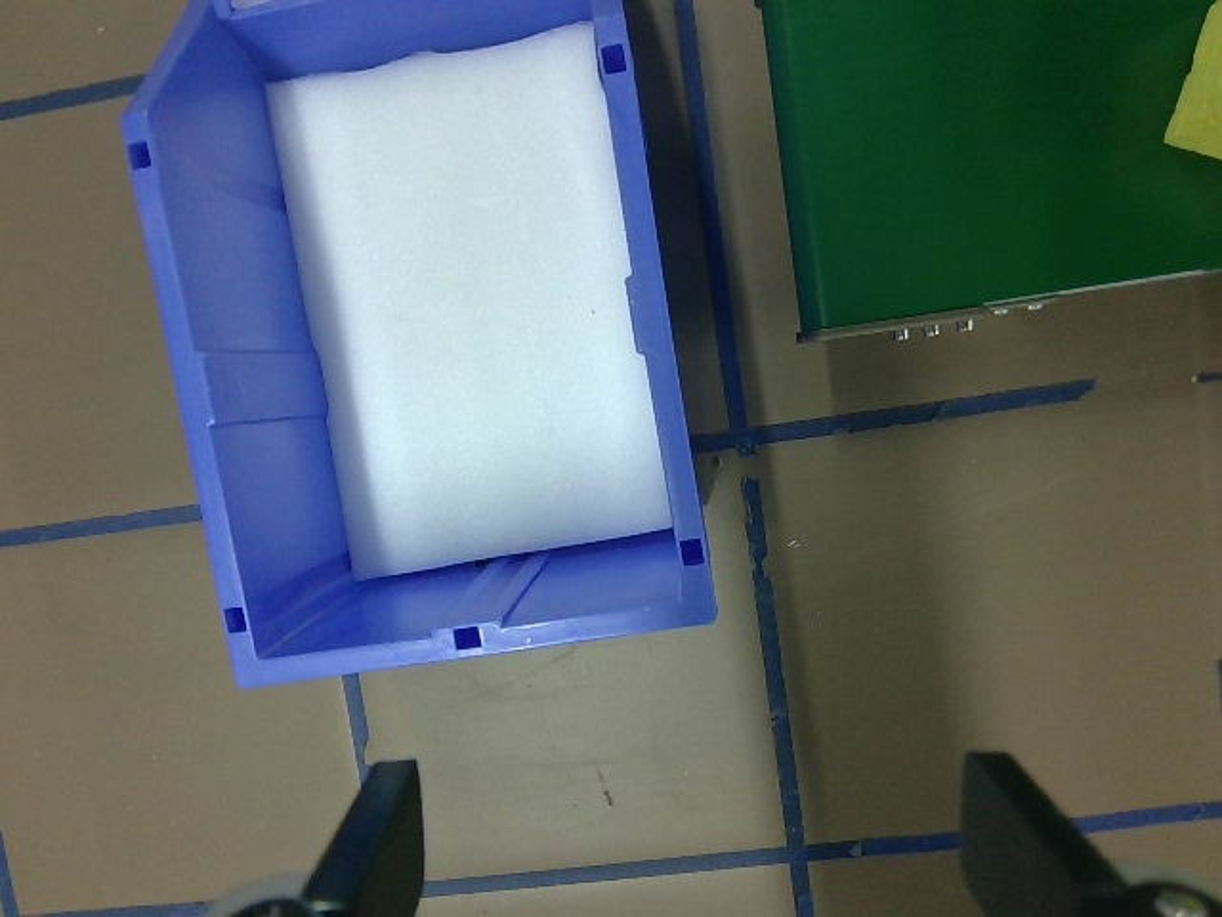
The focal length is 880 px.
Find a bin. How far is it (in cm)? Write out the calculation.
Location: (184, 381)
Endpoints: (170, 354), (663, 280)
Span in the image = √((663 − 170)² + (354 − 280)²) = 499 px
Real span ≈ 20.1 cm
Depth = focal length × real span / span in the image = 880 × 20.1 / 499 = 35.4 cm
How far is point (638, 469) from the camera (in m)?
0.45
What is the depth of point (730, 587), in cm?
48.3
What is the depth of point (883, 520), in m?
0.47
